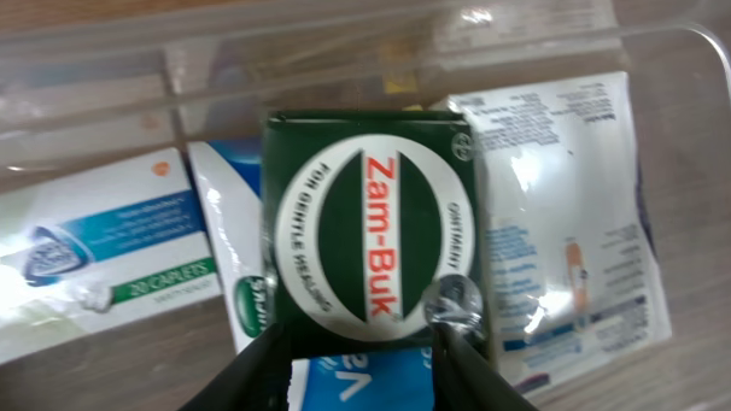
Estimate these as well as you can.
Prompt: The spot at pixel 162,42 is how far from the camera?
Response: Around 0.150 m

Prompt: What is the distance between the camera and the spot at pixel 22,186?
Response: Around 0.140 m

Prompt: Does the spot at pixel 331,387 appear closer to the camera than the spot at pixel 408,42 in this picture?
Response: Yes

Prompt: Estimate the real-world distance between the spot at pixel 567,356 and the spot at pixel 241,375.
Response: Around 0.116 m

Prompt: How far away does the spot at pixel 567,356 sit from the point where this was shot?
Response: Around 0.135 m

